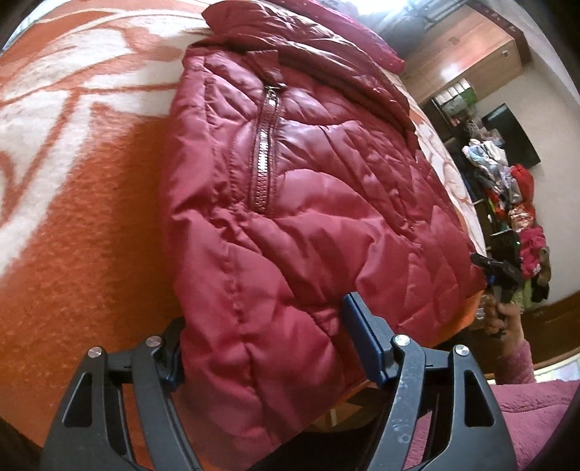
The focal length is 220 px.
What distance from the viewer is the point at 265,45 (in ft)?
0.594

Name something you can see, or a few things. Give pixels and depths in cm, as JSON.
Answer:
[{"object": "red quilted jacket", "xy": [307, 202], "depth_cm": 13.1}]

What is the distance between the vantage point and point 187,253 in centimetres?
8.2

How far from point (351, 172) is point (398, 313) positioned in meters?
0.119

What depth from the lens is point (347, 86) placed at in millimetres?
256

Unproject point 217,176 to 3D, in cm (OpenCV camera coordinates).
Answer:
(-2.9, -2.9, 10.1)

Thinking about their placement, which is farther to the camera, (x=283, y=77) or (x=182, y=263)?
(x=283, y=77)

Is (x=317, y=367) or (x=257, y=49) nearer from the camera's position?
(x=317, y=367)

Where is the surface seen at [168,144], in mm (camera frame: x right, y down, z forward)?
(-59, -50, 102)

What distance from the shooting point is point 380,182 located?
0.200m

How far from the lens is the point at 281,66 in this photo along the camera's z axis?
0.662 ft

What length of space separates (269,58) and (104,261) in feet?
0.773

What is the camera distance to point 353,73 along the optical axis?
0.809 feet

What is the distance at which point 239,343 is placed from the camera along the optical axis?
78 millimetres

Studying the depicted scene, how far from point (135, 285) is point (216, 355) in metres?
0.065

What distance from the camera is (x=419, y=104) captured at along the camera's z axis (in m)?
1.566

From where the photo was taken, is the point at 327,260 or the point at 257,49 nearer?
the point at 327,260

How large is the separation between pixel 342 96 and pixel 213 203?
258 mm
